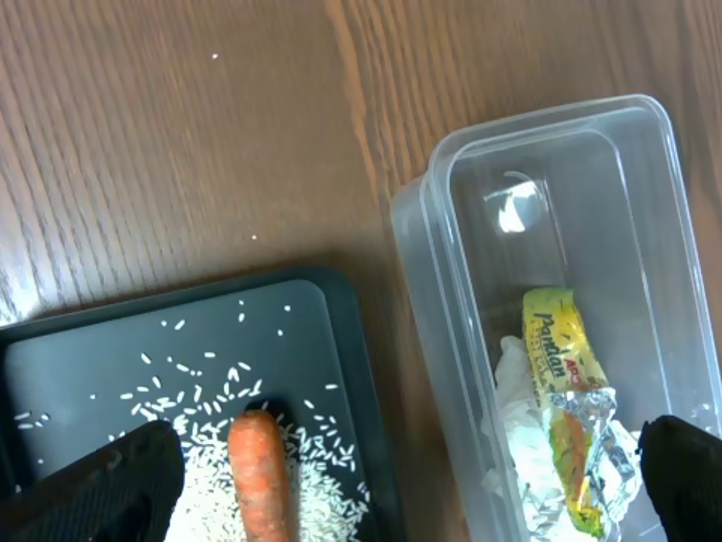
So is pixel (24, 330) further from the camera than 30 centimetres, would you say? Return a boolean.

False

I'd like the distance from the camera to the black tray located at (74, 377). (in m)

0.261

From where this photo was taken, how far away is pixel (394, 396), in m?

0.303

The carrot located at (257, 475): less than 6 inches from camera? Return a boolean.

False

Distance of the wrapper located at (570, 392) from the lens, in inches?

11.1

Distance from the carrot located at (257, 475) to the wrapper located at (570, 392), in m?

0.183

